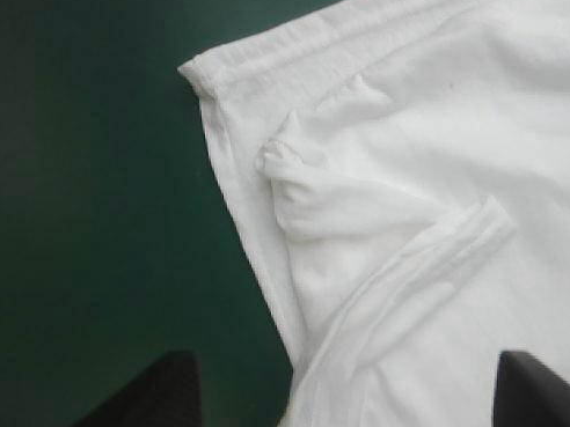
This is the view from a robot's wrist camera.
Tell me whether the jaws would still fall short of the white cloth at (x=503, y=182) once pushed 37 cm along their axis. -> No.
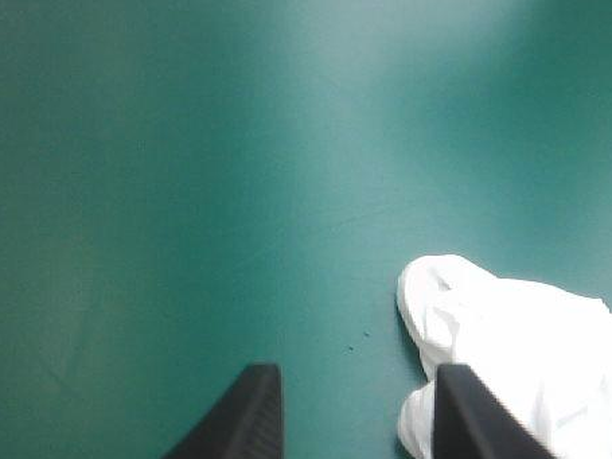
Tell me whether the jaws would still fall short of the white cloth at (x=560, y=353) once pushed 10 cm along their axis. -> Yes.
